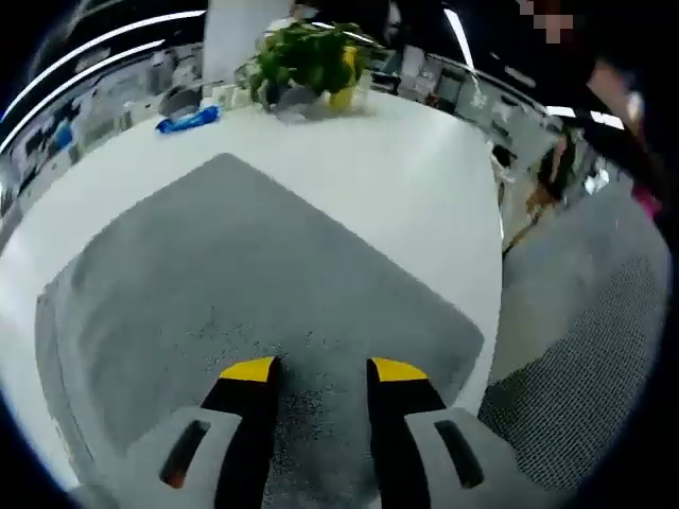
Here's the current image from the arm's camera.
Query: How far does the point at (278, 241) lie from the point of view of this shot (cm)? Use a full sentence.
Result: The point at (278, 241) appears at a camera distance of 18.6 cm.
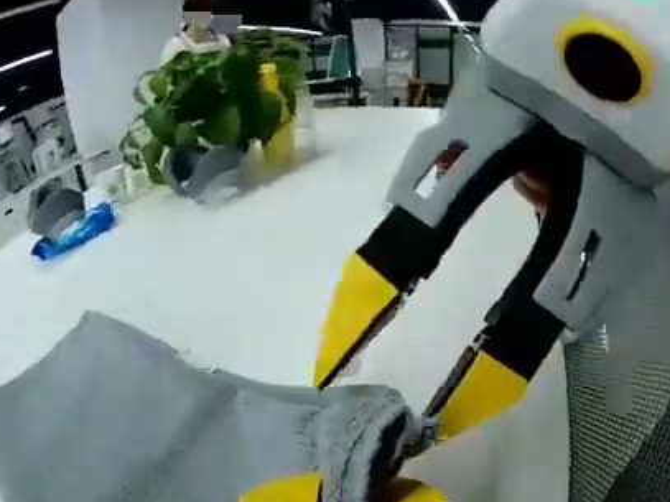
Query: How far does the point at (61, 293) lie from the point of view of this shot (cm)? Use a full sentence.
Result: The point at (61, 293) appears at a camera distance of 35.6 cm.
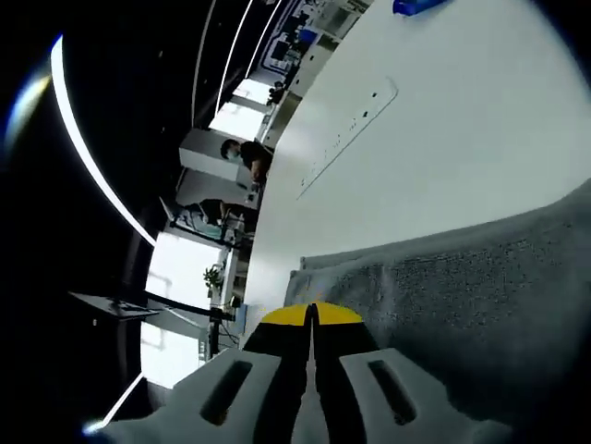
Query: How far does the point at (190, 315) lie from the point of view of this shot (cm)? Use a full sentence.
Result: The point at (190, 315) appears at a camera distance of 325.4 cm.
